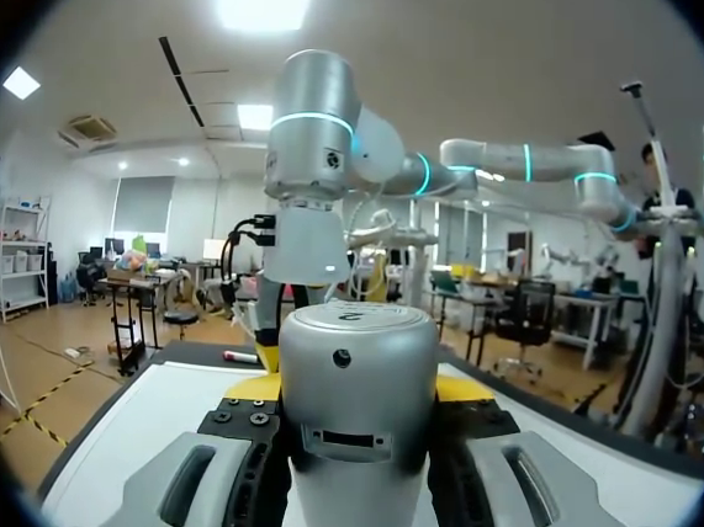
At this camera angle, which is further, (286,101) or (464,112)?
(464,112)

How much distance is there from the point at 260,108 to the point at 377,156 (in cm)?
285.4

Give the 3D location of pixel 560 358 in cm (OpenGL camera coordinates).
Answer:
(240.4, -111.5, -216.7)

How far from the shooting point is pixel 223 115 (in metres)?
2.535

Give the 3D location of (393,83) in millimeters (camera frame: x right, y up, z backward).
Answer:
(375, 1709, -2017)

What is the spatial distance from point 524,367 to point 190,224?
5.325m

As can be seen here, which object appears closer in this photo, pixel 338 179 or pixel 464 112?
pixel 338 179

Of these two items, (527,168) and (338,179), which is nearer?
(338,179)

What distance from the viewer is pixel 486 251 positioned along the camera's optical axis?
15.707 ft

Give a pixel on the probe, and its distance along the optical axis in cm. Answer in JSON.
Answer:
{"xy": [358, 404], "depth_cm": 6.5}

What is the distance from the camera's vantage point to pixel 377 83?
2044mm

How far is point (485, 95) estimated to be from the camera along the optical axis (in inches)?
75.37

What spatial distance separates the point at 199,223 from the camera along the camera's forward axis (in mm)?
4152

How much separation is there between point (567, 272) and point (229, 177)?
5.981 meters

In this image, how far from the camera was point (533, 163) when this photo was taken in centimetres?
48.9

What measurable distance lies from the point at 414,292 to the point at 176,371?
205.5 cm

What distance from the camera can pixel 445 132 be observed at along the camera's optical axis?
2840 millimetres

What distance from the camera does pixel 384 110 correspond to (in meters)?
2.534
